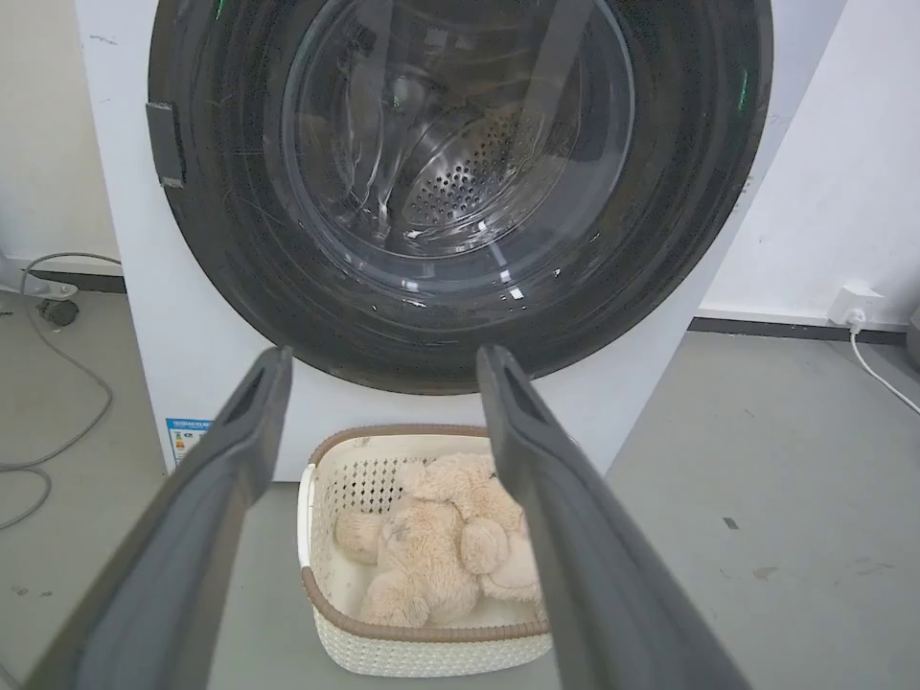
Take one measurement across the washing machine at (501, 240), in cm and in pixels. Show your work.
Actual size ≈ 61.6 cm
Endpoints: (118, 240), (730, 240)
Apparent size = 730 − 118 = 612 px
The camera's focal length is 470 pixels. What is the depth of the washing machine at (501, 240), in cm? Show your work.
Distance = focal length × actual size / apparent size = 470 × 61.6 / 612 = 47.3 cm
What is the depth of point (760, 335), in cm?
121.7
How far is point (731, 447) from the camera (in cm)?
85.6
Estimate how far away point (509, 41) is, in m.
0.41
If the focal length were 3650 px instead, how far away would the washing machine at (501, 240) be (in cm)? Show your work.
Distance = focal length × actual size / apparent size = 3650 × 61.6 / 612 = 367.4 cm
